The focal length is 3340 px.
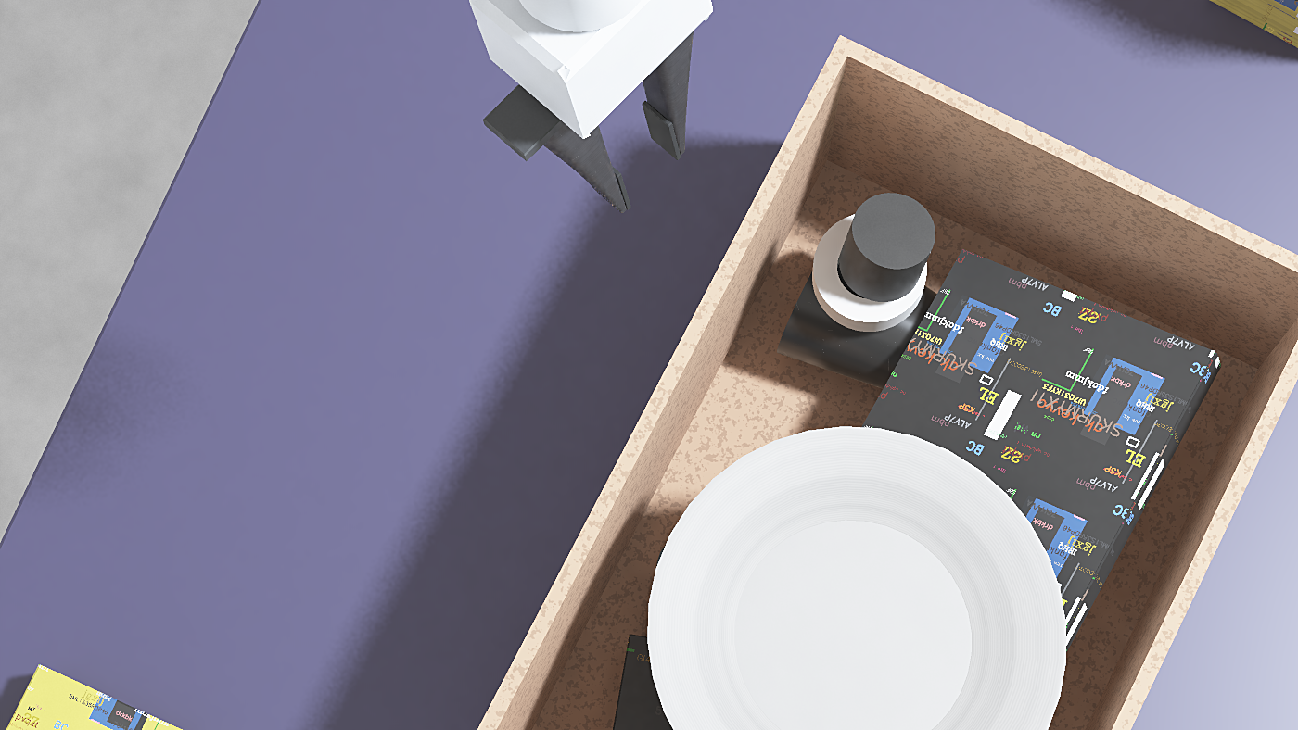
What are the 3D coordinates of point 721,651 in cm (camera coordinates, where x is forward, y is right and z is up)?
(153.9, 3.4, -13.2)

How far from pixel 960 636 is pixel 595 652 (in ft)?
0.677

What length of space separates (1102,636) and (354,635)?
1.228 ft

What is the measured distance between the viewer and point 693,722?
1521mm

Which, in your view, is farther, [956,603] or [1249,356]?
[1249,356]

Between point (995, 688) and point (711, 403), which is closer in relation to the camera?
point (995, 688)

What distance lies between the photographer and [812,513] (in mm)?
1560

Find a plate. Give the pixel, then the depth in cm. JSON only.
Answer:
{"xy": [855, 595], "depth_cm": 155.5}

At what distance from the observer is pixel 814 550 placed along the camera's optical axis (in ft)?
5.112

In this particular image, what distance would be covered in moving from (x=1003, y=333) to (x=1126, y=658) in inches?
6.63

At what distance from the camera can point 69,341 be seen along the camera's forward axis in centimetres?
246.9

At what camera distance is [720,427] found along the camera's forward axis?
66.74 inches

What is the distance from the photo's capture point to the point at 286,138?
173.3 cm

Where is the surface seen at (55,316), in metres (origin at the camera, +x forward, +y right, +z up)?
(2.473, -0.439, 0.036)

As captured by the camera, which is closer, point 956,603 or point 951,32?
point 956,603

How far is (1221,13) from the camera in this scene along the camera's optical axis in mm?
1751

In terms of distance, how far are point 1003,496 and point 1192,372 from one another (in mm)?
112

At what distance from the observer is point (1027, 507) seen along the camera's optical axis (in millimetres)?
1582
